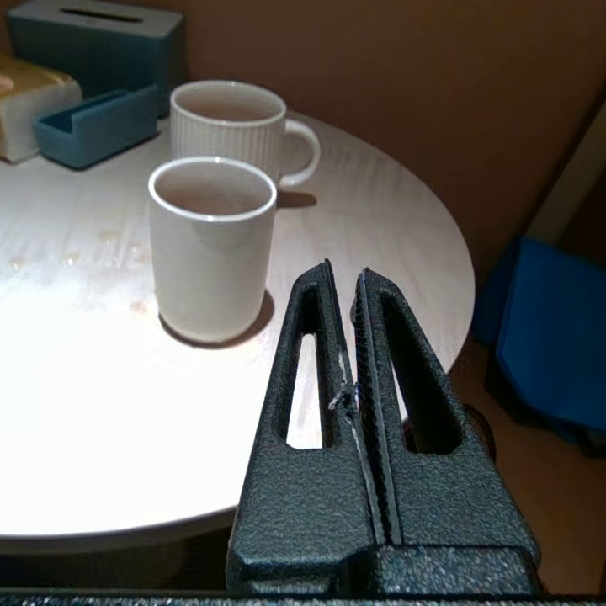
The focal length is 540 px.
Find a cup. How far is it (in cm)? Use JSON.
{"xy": [233, 124], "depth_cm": 39.9}
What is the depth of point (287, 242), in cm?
46.2
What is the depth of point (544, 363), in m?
0.719
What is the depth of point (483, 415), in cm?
74.2
